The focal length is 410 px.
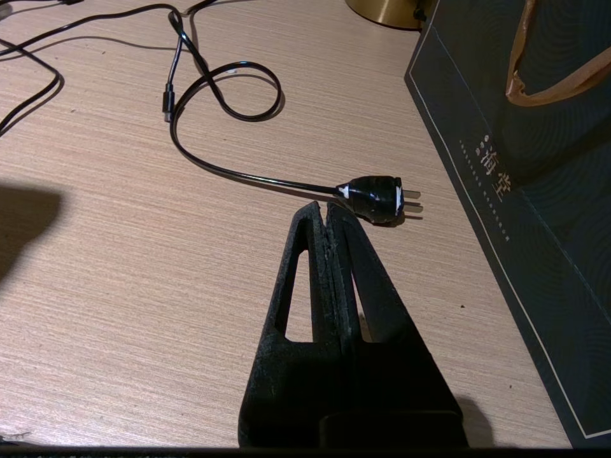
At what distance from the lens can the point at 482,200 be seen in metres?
0.28

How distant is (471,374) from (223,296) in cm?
14.8

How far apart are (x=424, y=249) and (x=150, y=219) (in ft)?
0.59

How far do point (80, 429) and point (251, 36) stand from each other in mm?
346

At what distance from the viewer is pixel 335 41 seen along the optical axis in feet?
1.30

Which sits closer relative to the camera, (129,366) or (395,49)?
(129,366)

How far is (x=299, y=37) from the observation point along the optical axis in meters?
0.39

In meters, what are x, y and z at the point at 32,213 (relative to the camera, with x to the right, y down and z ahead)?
(-0.177, -0.010, 0.257)

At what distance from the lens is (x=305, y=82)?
355mm

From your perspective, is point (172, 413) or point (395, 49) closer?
point (172, 413)

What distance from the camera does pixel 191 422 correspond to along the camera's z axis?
20.1 centimetres

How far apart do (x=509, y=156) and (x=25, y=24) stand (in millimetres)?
424

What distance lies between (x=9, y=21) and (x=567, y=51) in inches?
17.62

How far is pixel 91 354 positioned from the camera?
0.21 metres

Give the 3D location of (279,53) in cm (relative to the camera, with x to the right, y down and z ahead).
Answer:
(-2.5, -16.1, 37.7)

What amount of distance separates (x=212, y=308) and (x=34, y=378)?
96 millimetres

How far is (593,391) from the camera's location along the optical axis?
0.21 meters

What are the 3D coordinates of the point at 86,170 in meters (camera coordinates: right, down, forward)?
(-0.152, -0.041, 0.278)

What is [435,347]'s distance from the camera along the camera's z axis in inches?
9.54

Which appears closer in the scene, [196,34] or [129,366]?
[129,366]

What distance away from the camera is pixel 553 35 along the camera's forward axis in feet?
0.72
